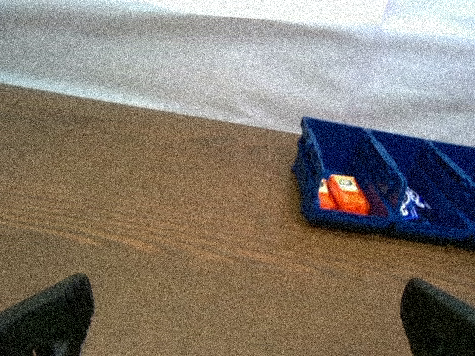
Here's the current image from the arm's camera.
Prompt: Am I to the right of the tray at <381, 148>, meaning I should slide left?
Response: no

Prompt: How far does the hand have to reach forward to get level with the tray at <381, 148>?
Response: Approx. 32.8 cm.

